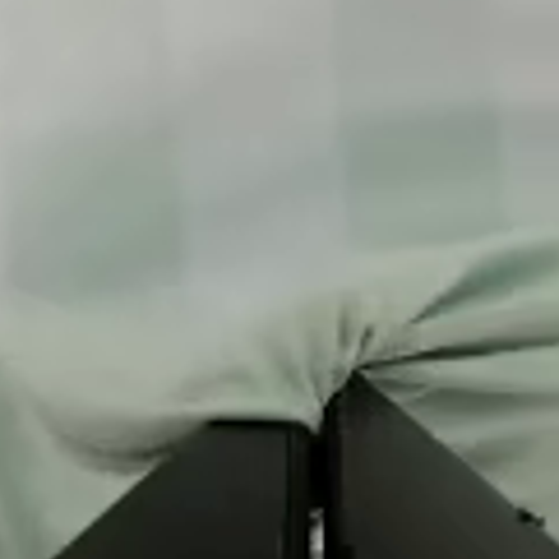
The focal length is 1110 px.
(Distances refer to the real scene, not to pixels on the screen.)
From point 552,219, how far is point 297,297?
64mm

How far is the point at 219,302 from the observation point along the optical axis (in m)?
0.250

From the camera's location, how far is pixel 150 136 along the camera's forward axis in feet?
0.811

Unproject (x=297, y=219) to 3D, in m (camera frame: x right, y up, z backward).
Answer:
(0.004, 0.014, -0.252)

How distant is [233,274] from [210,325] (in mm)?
12

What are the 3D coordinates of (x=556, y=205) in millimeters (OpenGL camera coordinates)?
(66, 17, -260)

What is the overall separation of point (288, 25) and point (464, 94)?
0.145ft

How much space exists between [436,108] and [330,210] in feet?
0.114

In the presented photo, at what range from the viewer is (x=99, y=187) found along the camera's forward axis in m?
0.246

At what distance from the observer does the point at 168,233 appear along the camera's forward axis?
248 millimetres

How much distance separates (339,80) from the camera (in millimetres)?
253

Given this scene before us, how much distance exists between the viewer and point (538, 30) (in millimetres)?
259

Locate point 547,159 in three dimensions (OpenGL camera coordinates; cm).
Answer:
(6.3, 2.8, -26.0)

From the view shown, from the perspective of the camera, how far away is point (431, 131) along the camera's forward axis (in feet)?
0.839

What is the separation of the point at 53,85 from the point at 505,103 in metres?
0.104

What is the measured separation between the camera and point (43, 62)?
0.244m

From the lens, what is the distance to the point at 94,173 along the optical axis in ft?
0.806

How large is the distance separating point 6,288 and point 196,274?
4.1 centimetres
